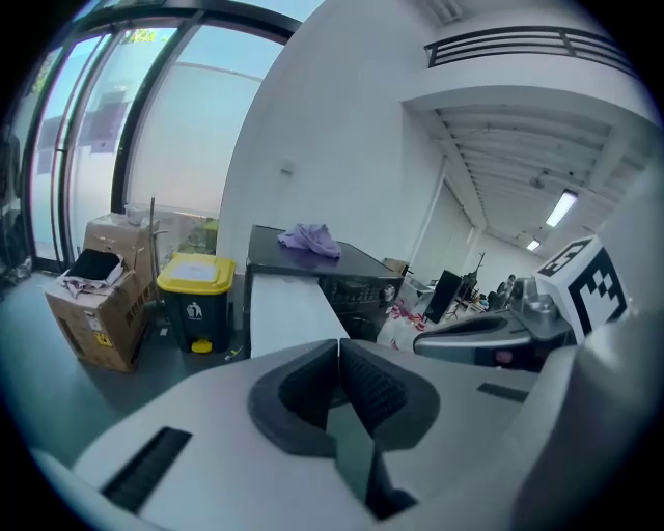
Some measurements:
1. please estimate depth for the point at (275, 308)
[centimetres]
28.2 centimetres
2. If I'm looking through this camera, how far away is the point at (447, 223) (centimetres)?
286.9 centimetres
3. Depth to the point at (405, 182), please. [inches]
61.2 inches
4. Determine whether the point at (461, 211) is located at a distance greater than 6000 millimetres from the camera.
no
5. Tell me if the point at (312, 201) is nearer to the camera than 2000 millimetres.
yes
